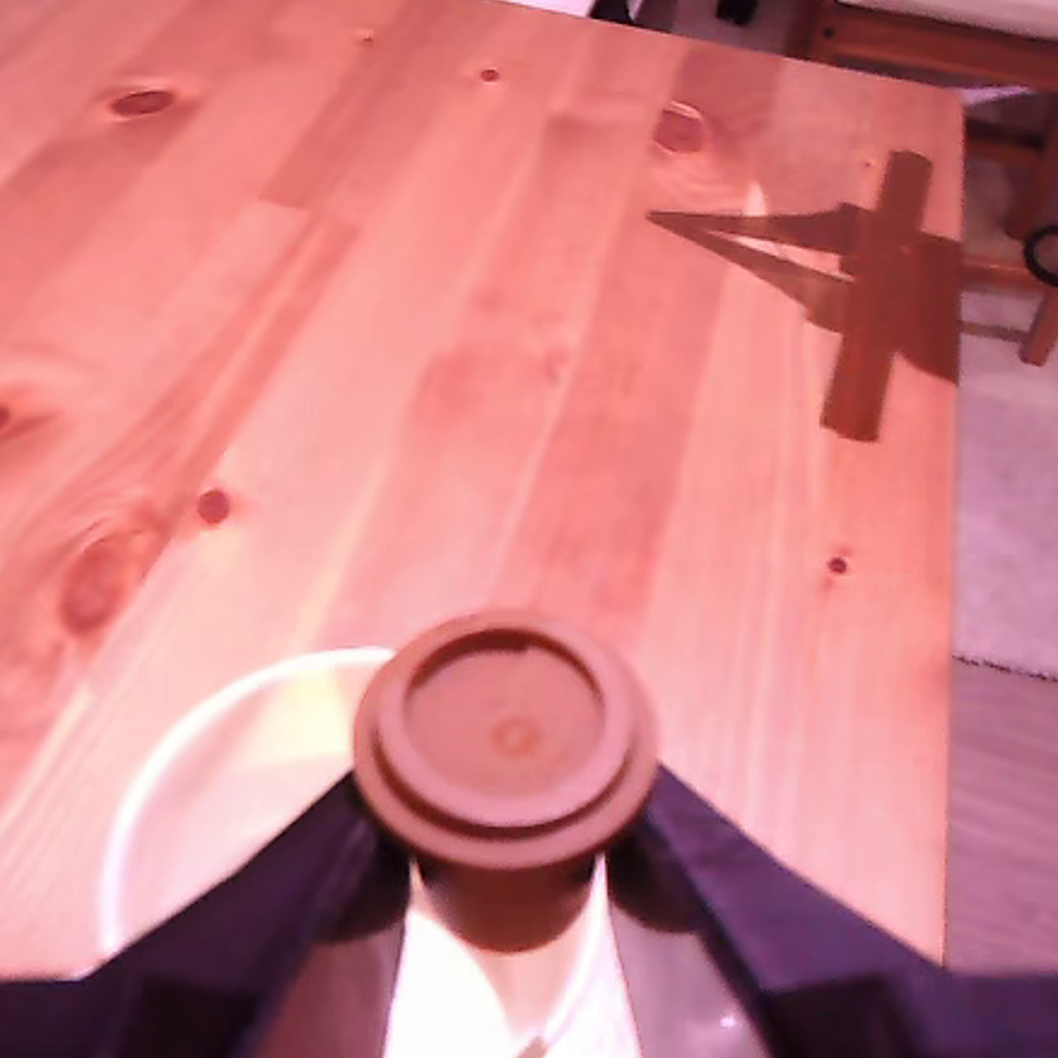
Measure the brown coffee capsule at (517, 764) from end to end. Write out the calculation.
Actual span ≈ 2.8 cm
Edge pixels: (429, 632), (587, 869)
Apparent span = √((587 − 429)² + (869 − 632)²) = 285 px
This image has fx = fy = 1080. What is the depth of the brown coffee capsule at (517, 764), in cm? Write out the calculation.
Distance = focal length × actual span / apparent span = 1080 × 2.8 / 285 = 10.6 cm
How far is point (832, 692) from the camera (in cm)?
30.5
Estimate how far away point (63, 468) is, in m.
0.34
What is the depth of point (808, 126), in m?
0.49
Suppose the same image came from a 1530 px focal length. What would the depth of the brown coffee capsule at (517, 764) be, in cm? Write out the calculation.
Distance = focal length × actual span / apparent span = 1530 × 2.8 / 285 = 15.0 cm
